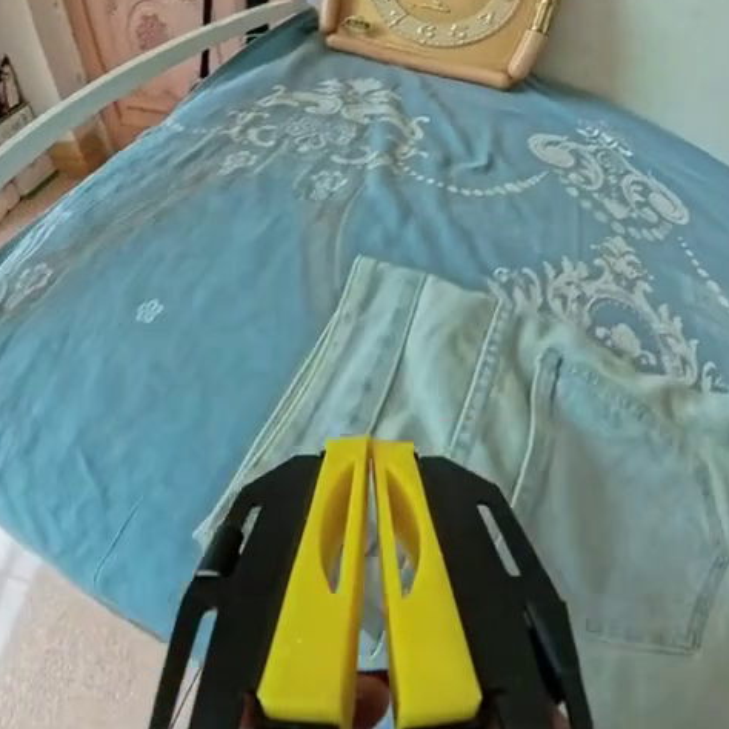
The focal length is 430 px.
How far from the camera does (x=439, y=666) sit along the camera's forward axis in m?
0.058

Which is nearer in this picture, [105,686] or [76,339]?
[76,339]

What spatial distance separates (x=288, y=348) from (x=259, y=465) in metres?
0.107

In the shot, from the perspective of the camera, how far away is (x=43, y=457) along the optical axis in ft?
0.973

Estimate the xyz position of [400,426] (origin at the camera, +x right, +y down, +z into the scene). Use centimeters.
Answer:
(2.5, 4.2, 29.6)

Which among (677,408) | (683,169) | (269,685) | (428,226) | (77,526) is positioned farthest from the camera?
(683,169)

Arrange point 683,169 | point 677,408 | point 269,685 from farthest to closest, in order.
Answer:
1. point 683,169
2. point 677,408
3. point 269,685

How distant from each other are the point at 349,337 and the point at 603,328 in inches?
10.34

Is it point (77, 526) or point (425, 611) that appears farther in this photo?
point (77, 526)

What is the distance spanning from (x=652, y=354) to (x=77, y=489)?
21.60 inches

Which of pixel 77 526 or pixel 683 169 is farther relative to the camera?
pixel 683 169

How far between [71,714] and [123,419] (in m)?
0.946

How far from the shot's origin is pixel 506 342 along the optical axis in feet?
1.066

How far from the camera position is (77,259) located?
0.424 m

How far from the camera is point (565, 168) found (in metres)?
0.592

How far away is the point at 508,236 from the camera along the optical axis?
47.9 cm

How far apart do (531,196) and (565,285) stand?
0.165 metres

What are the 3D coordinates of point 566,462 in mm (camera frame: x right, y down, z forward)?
(145, 65, 283)

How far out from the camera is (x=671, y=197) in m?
0.595

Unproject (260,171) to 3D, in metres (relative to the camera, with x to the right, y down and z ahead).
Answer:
(-0.128, -0.247, 0.522)

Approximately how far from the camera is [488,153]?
1.929 feet

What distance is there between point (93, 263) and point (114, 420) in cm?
20.9

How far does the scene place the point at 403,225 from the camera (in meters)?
0.471
